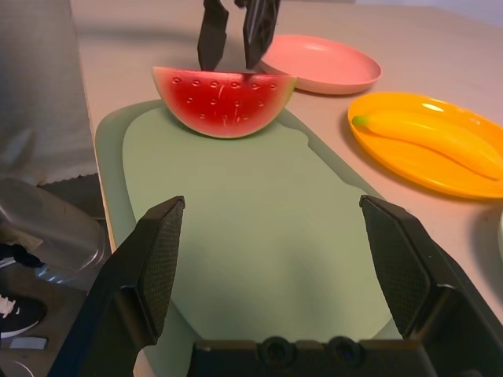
Pushing the watermelon to the pink plate @ (327, 67) moves it, in depth from the camera, farther
Moving the watermelon over to the pink plate @ (327, 67) requires a horizontal shift in the frame to the right.
